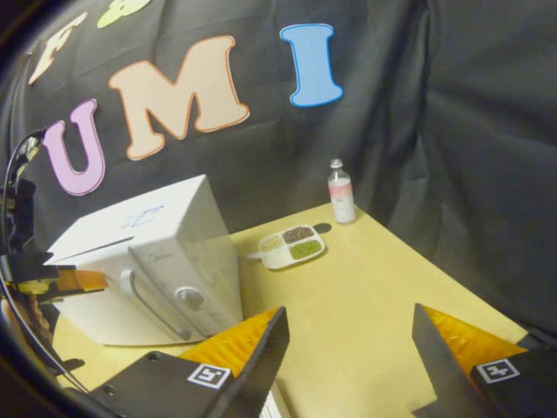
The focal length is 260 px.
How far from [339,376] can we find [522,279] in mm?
785

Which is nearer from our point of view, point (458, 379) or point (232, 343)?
point (458, 379)

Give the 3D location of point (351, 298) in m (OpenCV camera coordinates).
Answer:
(0.127, 0.190, 0.419)

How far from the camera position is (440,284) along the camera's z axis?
370 mm

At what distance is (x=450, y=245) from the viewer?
0.832m

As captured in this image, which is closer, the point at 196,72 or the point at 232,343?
the point at 232,343

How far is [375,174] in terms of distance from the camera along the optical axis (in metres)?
0.783

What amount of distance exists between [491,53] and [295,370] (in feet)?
3.103

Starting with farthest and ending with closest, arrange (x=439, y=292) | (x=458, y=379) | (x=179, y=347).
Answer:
(x=179, y=347), (x=439, y=292), (x=458, y=379)

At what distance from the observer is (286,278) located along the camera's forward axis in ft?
1.718

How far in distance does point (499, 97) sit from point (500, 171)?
0.835 feet

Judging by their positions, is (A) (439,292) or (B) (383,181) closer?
(A) (439,292)

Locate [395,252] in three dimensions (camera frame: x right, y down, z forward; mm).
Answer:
(255, 111, 498)

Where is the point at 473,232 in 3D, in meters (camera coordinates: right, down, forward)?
(0.688, 0.101, 0.687)

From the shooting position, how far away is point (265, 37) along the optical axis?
1.756ft

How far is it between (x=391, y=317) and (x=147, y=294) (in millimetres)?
397

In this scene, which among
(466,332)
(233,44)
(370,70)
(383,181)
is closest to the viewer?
(466,332)

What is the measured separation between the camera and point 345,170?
2.484 feet

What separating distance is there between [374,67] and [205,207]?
2.112 feet

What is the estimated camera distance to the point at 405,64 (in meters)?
0.611

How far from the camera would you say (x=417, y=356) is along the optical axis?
0.263 meters

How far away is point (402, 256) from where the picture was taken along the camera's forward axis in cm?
47.8

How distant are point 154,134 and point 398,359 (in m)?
0.790
